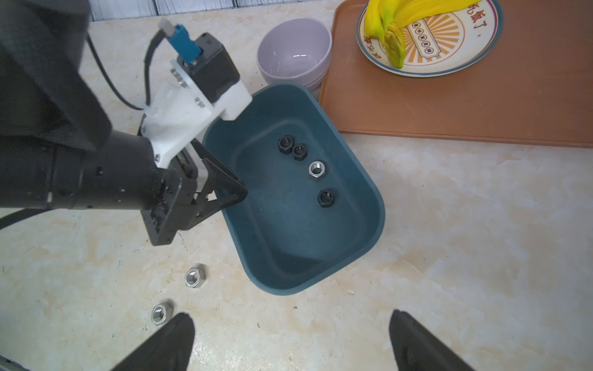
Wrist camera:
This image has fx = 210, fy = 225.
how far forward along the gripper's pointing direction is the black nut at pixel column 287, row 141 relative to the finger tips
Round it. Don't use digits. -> Twenty-six centimetres
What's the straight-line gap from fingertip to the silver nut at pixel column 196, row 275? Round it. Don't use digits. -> Twenty-five centimetres
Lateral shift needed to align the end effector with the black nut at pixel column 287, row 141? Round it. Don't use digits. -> Left one centimetre
